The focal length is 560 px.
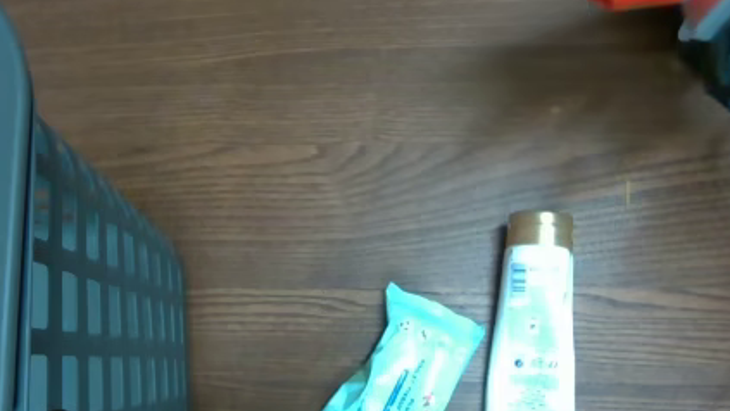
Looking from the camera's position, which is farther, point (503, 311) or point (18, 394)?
point (503, 311)

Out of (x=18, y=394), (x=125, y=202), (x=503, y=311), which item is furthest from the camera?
(x=503, y=311)

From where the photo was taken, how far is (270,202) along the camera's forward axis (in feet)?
1.543

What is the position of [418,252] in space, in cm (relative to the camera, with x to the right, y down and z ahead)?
(4.3, 3.9, 45.0)

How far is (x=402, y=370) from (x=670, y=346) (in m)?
0.207

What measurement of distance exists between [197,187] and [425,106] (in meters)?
0.205

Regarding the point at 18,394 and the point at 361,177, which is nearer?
the point at 18,394

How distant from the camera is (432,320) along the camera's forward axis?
0.410m

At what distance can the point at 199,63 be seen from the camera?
0.511 meters

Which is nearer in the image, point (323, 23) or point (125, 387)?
point (125, 387)

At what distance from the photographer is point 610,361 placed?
0.417m

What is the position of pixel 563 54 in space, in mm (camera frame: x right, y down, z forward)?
(170, -129, 487)

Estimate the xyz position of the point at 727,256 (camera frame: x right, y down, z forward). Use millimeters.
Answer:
(283, 40, 432)

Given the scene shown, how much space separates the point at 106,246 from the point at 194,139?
21.8cm

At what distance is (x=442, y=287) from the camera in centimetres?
44.1

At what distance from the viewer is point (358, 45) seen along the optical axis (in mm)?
504

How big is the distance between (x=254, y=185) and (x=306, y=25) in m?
0.155

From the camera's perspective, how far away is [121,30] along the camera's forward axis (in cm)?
52.6

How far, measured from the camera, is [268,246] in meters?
0.461

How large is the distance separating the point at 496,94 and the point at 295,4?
0.649ft

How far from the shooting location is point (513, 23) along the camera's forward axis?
49.9cm

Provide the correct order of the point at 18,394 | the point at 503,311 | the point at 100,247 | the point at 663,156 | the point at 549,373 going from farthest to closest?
the point at 663,156, the point at 503,311, the point at 549,373, the point at 100,247, the point at 18,394

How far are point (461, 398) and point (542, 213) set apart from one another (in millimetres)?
152
